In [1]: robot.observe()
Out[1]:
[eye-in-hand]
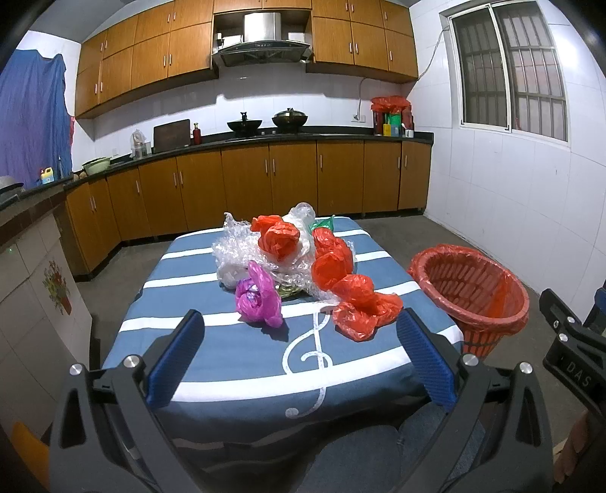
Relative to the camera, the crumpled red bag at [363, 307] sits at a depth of 0.31 m.
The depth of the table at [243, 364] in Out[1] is 0.26 m.
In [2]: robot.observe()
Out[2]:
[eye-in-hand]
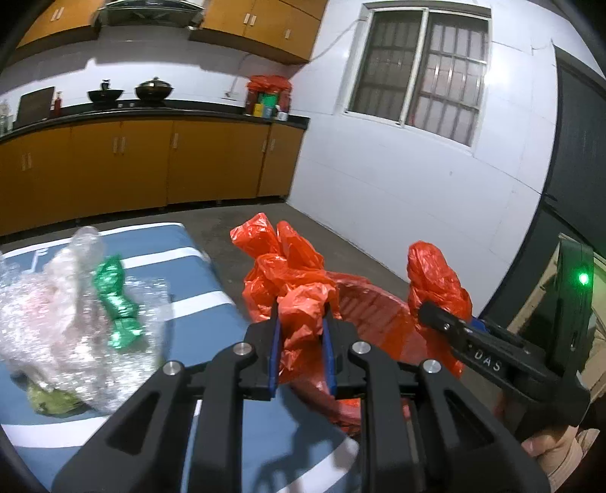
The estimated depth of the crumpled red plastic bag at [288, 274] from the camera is 0.12 m.
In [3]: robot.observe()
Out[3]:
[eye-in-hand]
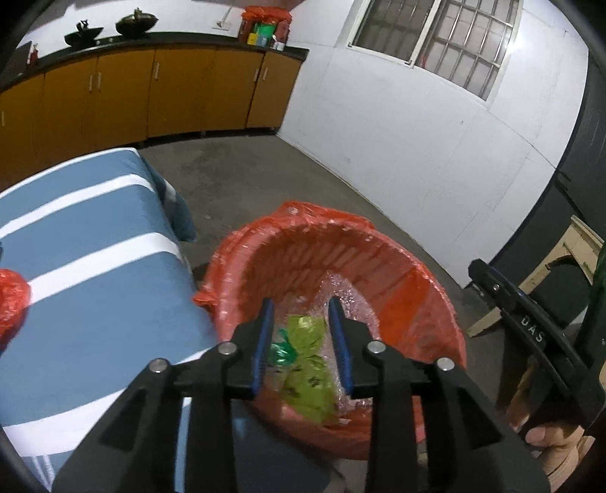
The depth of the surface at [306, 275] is 0.32 m.
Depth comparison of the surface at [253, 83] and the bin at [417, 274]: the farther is the surface at [253, 83].
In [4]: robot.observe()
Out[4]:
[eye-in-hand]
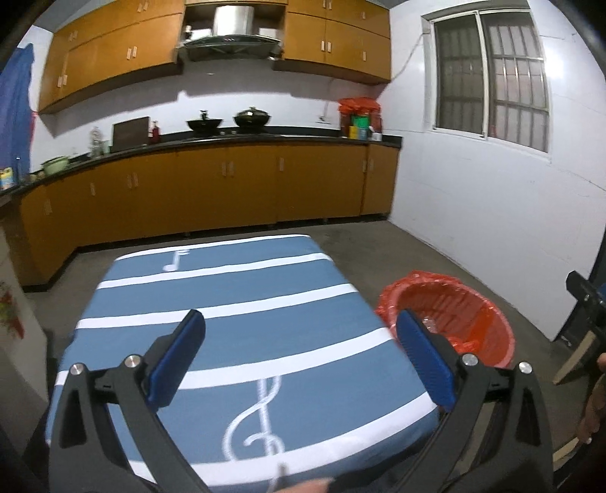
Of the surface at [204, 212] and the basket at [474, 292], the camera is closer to the basket at [474, 292].
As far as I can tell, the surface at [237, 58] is 1.55 m from the camera.
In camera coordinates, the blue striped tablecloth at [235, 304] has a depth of 0.37 m.
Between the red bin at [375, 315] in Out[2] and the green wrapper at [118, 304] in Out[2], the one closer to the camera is the green wrapper.
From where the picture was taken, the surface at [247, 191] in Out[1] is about 1.76 m away.
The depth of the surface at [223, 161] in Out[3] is 1.32 m.
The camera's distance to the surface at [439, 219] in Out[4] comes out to 1.61 m.
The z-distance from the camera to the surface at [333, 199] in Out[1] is 1.91 m.
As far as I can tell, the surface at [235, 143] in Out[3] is 1.57 m from the camera.
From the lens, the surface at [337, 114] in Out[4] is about 2.10 m away.
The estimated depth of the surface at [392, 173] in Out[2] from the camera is 1.41 m.
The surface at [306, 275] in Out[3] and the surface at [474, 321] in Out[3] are 1.21 m apart.
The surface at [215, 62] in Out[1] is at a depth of 1.46 m.
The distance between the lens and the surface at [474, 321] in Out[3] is 0.98 m.
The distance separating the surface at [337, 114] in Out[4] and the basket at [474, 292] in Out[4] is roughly 2.25 m.
